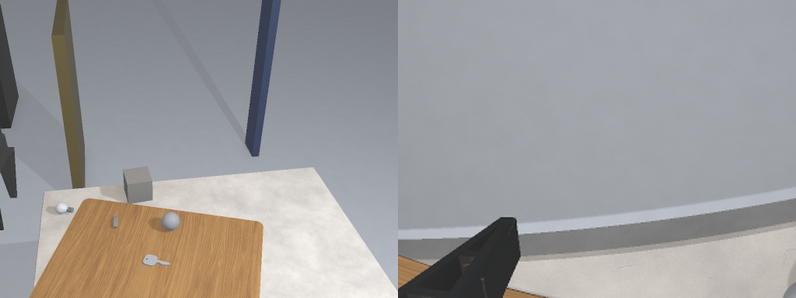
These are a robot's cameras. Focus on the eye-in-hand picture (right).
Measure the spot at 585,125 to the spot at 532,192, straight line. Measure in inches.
8.8 in
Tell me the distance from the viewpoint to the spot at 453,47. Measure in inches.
38.0 in
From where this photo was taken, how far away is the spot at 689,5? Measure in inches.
34.8 in
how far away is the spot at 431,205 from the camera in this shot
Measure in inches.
43.8 in
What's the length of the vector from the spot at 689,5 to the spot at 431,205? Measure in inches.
32.9 in
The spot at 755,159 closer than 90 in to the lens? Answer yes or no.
yes
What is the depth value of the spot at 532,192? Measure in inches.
42.0 in
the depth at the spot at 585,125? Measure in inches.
39.2 in
